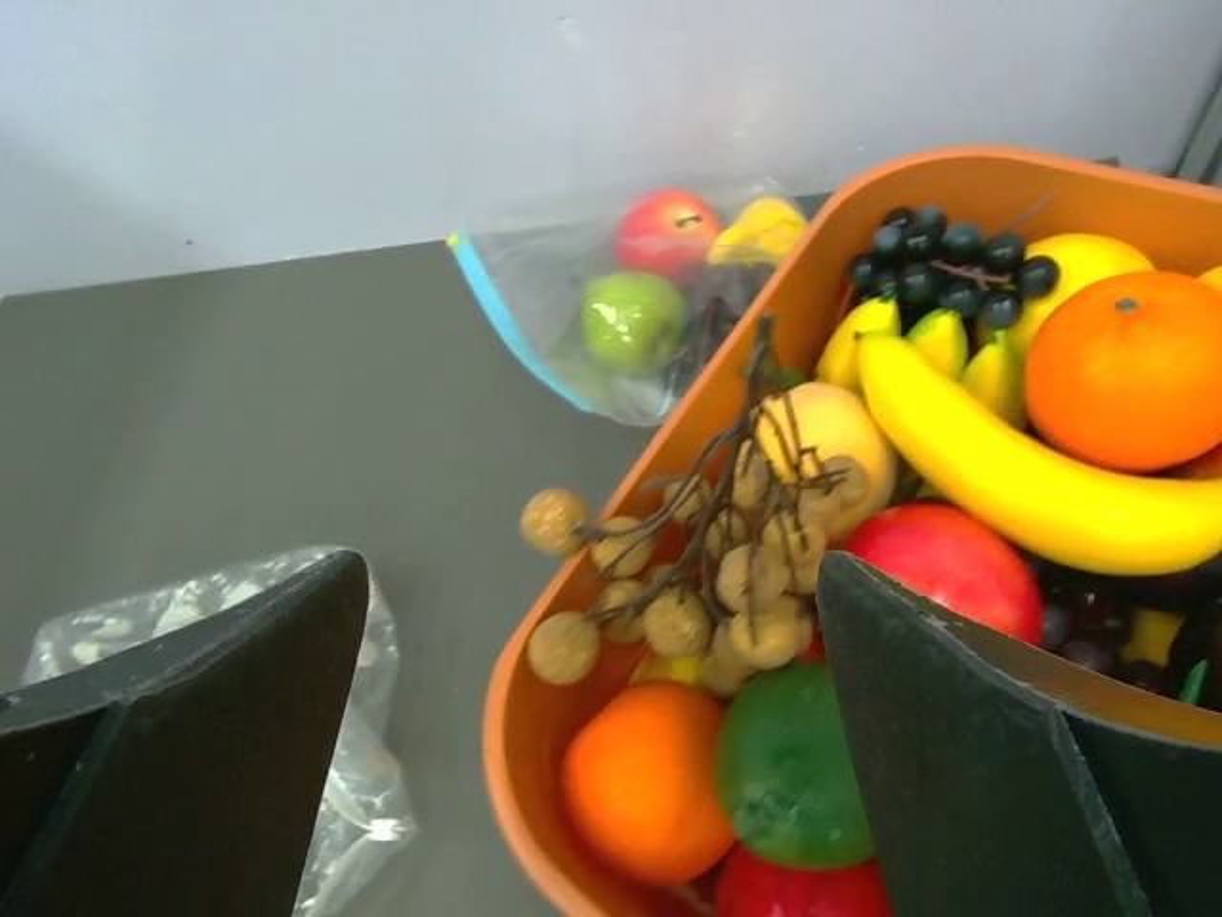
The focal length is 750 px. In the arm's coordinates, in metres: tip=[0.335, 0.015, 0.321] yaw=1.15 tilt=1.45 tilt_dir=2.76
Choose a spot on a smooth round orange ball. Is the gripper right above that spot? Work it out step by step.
Smooth round orange ball: at (1127, 362)
Spot straight below the gripper: (701, 742)
Gap right in the picture ≈ 0.165 m
Gap up in the picture ≈ 0.108 m
Picture right, in the arm's axes = (cos(yaw), sin(yaw)) = (cos(1.15), sin(1.15)) = (0.408, 0.913)
Picture up, in the arm's axes = (-sin(yaw), cos(yaw)) = (-0.913, 0.408)
Move = gap right × picture right + gap up × picture up = 0.165 × (0.408, 0.913) + 0.108 × (-0.913, 0.408) = (-0.031, 0.195) m
New position = tip + move = (0.335, 0.015) + (-0.031, 0.195) = (0.304, 0.210) m
Length of the move = √((-0.031)² + 0.195²) = 0.197 m
Lined up (within 0.02 m)? 0.197 ≥ 0.02, so no
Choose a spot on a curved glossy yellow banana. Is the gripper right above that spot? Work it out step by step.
Curved glossy yellow banana: at (1083, 516)
Spot straight below the gripper: (701, 742)
Gap right in the picture ≈ 0.147 m
Gap up in the picture ≈ 0.066 m
Picture right, in the arm's axes = (cos(yaw), sin(yaw)) = (cos(1.15), sin(1.15)) = (0.408, 0.913)
Picture up, in the arm's axes = (-sin(yaw), cos(yaw)) = (-0.913, 0.408)
Move = gap right × picture right + gap up × picture up = 0.147 × (0.408, 0.913) + 0.066 × (-0.913, 0.408) = (0.000, 0.161) m
New position = tip + move = (0.335, 0.015) + (0.000, 0.161) = (0.335, 0.176) m
Length of the move = √(0.000² + 0.161²) = 0.161 m
Lined up (within 0.02 m)? 0.161 ≥ 0.02, so no
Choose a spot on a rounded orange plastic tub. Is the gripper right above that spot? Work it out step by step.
Rounded orange plastic tub: at (990, 186)
Spot straight below the gripper: (701, 742)
Gap right in the picture ≈ 0.162 m
Gap up in the picture ≈ 0.250 m
Picture right, in the arm's axes = (cos(yaw), sin(yaw)) = (cos(1.15), sin(1.15)) = (0.408, 0.913)
Picture up, in the arm's axes = (-sin(yaw), cos(yaw)) = (-0.913, 0.408)
Move = gap right × picture right + gap up × picture up = 0.162 × (0.408, 0.913) + 0.250 × (-0.913, 0.408) = (-0.162, 0.250) m
New position = tip + move = (0.335, 0.015) + (-0.162, 0.250) = (0.173, 0.265) m
Length of the move = √((-0.162)² + 0.250²) = 0.298 m
Lined up (within 0.02 m)? 0.298 ≥ 0.02, so no
